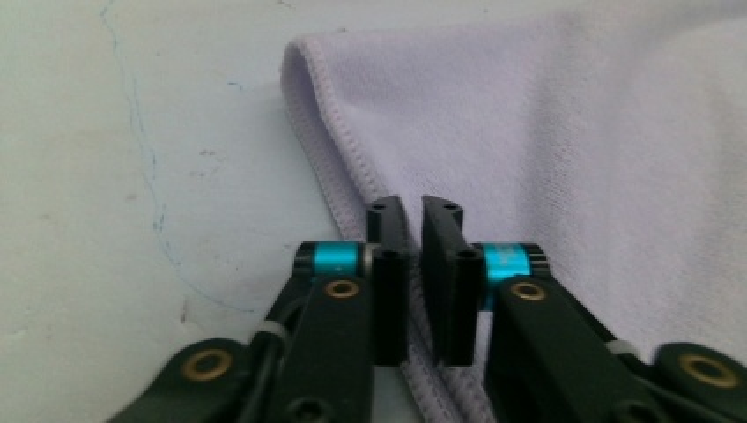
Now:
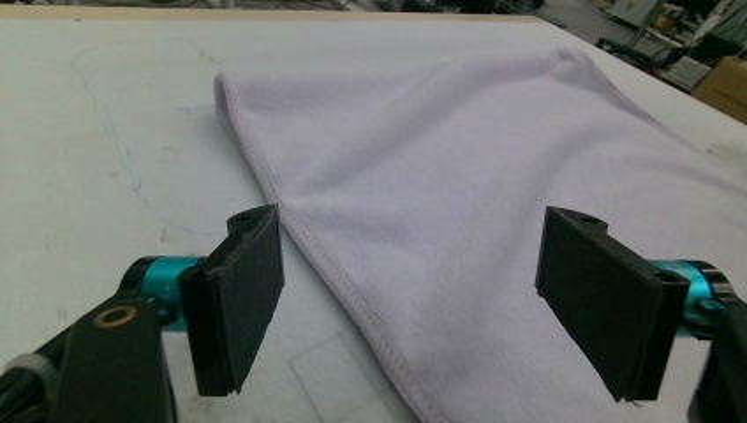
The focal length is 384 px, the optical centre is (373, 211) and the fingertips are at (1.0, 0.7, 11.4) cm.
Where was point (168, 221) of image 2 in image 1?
[194, 284]
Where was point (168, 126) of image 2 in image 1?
[212, 112]
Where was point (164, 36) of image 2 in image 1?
out of view
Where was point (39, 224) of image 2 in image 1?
[22, 286]
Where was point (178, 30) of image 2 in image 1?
out of view
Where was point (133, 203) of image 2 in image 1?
[149, 250]
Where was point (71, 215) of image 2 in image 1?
[65, 271]
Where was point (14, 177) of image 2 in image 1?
[4, 202]
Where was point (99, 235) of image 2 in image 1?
[97, 308]
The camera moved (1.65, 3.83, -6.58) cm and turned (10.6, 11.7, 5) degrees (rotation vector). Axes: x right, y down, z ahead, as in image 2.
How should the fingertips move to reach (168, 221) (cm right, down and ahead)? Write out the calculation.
In image 1: (194, 284)
Lens distortion: small
With the camera's turn undone = (194, 284) rotated by (-10.6, -11.7, -5) degrees = (83, 400)
Disparity in y = 400 - 221 = 179 px
Pixels from centre = 400 - 211 = 189 px
Depth = (focal length * move down - pixels from centre * move ahead) / disparity = (384 * 3.83 - 189 * (-6.58)) / 179 = (1470.72 - (-1243.62)) / 179 = 2714.34 / 179 = 15.2 cm
Right of the camera = (x - centre x) * depth / focal length = (168 - 373) * 15.2 / 384 = -8.1 cm
Down from the camera = (y - centre y) * depth / focal length = (221 - 211) * 15.2 / 384 = 0.4 cm
Offset = (right, down, depth) - fingertips = (-8.1, 0.4, 15.2) - (1.0, 0.7, 11.4) = (-9.1, -0.3, 3.8) cm
Between the fingers? no
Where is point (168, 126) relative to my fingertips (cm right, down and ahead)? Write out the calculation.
In image 1: (212, 112)
Lens distortion: small
With the camera's turn undone = (212, 112) rotated by (-10.6, -11.7, -5) degrees = (110, 197)
Disparity in y = 197 - 126 = 71 px
Pixels from centre = 197 - 211 = -14 px
Depth = (focal length * move down - pixels from centre * move ahead) / disparity = (384 * 3.83 - (-14) * (-6.58)) / 71 = (1470.72 - 92.12) / 71 = 1378.6 / 71 = 19.4 cm
Right of the camera ~ -10.5 cm
Down from the camera ~ -4.4 cm
Offset = (right, down, depth) - fingertips = (-10.5, -4.4, 19.4) - (1.0, 0.7, 11.4) = (-11.5, -5.1, 8.0) cm
Between the fingers? no
